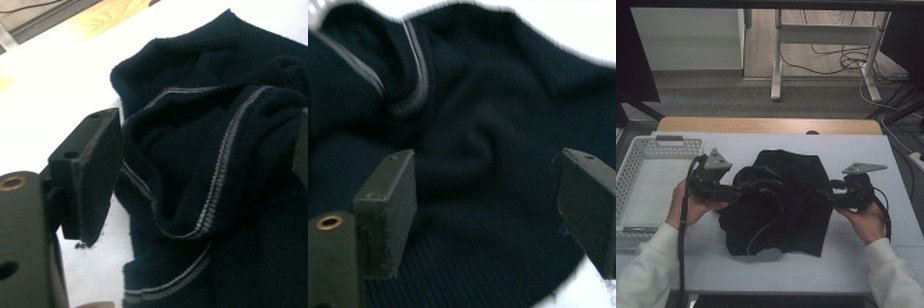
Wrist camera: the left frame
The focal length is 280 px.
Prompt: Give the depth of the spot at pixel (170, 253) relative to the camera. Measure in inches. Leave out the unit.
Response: 7.3

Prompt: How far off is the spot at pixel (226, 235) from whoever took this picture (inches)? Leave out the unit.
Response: 7.1

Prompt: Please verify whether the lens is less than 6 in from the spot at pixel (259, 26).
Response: No.

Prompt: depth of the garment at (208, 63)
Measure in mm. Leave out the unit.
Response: 297

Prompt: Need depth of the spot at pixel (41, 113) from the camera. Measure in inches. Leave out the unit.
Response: 12.6

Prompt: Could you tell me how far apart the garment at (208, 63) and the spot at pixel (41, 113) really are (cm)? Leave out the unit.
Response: 18.9

